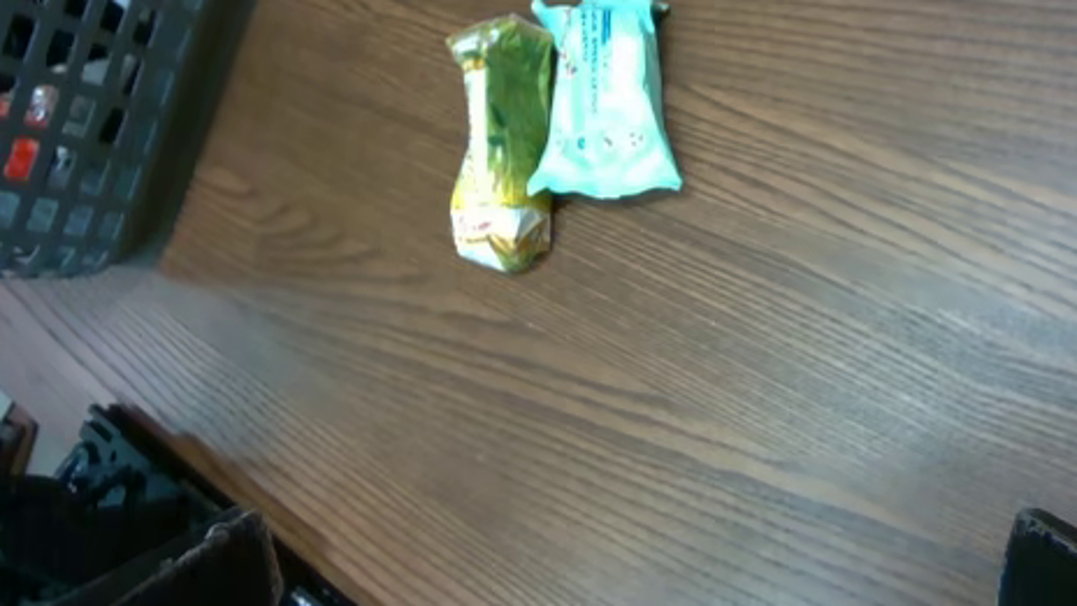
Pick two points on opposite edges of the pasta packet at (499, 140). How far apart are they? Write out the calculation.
True span ≈ 13.4 cm
Edge pixels: (499, 19), (499, 268)
Span in the image = 268 - 19 = 249 px
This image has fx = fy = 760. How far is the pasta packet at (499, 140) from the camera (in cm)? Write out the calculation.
Distance from the camera = focal length × true span / span in the image = 760 × 13.4 / 249 = 40.9 cm
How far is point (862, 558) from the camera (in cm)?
35.1
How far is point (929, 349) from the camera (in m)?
0.351
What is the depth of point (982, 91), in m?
0.356
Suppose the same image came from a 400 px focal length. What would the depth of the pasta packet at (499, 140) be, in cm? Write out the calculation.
Distance from the camera = focal length × true span / span in the image = 400 × 13.4 / 249 = 21.5 cm
